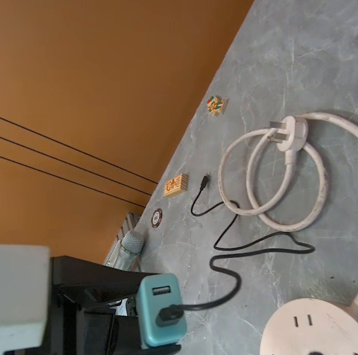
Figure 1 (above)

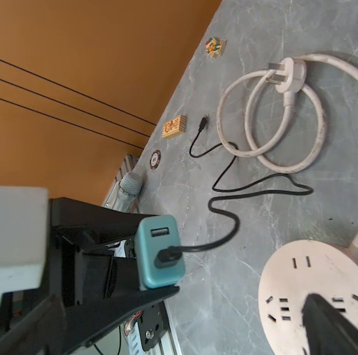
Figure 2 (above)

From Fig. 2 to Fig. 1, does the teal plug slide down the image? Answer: Yes.
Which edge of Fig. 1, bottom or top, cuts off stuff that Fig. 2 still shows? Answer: Bottom.
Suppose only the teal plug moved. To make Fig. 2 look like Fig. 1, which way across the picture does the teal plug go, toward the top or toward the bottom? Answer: Toward the bottom.
